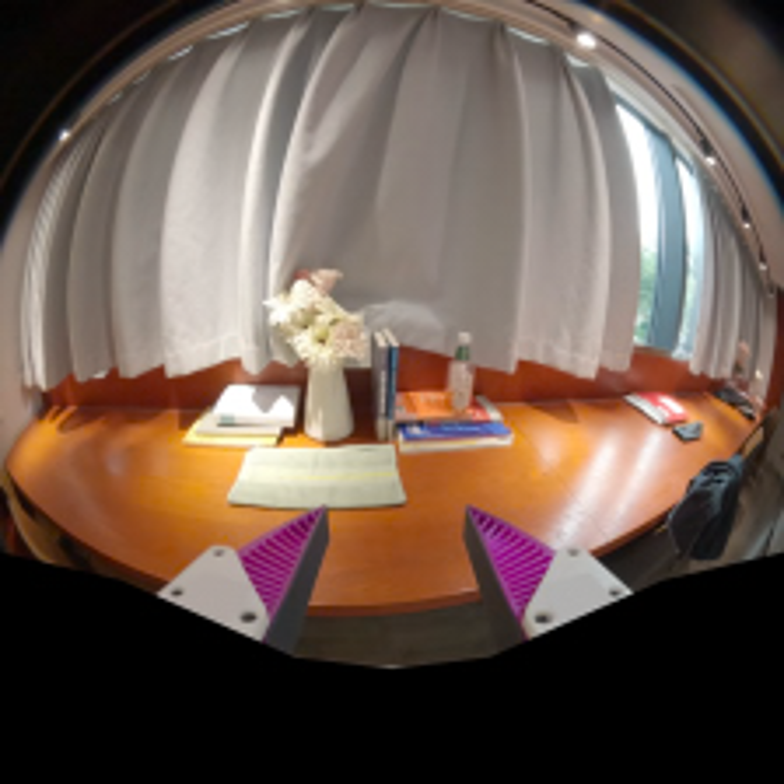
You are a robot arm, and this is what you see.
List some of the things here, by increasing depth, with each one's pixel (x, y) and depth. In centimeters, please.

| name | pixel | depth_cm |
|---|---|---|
| white flower bouquet | [306, 316] | 60.8 |
| striped cloth placemat | [330, 474] | 62.0 |
| white flower vase | [327, 407] | 71.7 |
| white book | [239, 404] | 74.0 |
| clear plastic bottle | [460, 372] | 74.4 |
| blue book | [446, 428] | 76.8 |
| orange book | [407, 404] | 82.2 |

